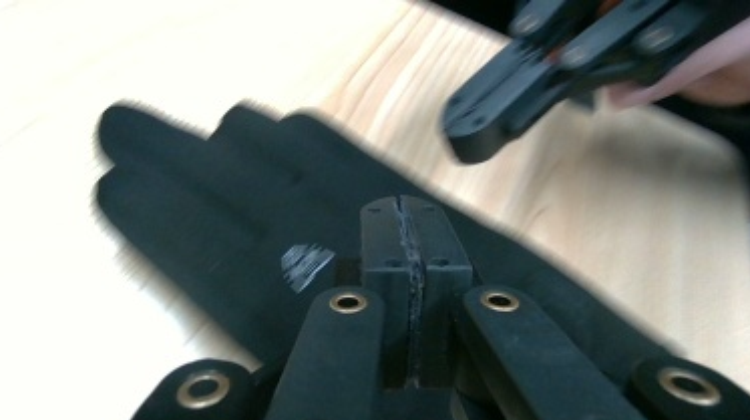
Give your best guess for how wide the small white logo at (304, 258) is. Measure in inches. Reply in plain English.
The small white logo at (304, 258) measures 0.6 in across.

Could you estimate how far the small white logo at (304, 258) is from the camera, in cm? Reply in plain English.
From the viewpoint of this photo, the small white logo at (304, 258) is 14.9 cm away.

